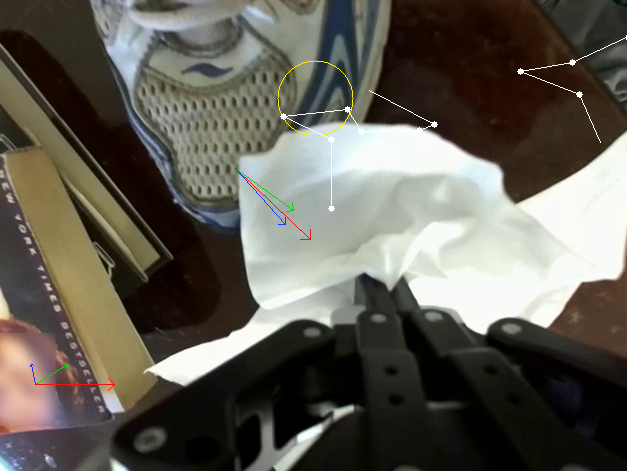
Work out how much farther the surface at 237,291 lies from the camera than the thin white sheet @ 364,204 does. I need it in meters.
0.102m
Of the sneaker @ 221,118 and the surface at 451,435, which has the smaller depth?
the surface at 451,435
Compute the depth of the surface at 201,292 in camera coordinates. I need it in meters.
0.263m
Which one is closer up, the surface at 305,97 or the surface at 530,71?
the surface at 305,97
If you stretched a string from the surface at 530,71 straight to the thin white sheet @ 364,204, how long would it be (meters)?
0.089m
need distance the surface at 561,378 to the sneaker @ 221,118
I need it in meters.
0.122m
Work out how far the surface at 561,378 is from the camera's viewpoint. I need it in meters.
0.110m
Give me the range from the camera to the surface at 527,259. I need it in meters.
0.162m
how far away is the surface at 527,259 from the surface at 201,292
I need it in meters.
0.169m
